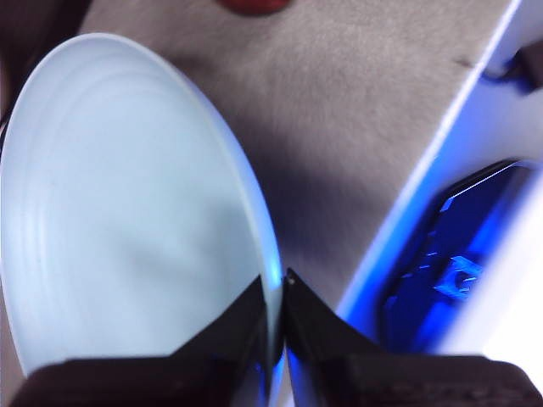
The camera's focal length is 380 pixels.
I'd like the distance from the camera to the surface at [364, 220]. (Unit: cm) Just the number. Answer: 20.3
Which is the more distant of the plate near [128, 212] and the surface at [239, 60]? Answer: surface at [239, 60]
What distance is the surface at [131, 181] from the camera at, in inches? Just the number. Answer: 7.5
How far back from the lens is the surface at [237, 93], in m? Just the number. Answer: 0.236
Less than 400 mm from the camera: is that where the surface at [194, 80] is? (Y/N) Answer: Y.
